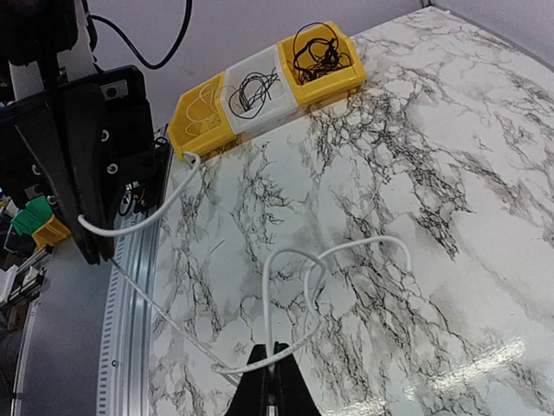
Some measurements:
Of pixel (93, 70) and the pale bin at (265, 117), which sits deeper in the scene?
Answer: The pale bin at (265, 117)
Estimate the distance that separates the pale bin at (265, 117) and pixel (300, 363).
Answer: 367 mm
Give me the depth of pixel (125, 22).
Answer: 560 mm
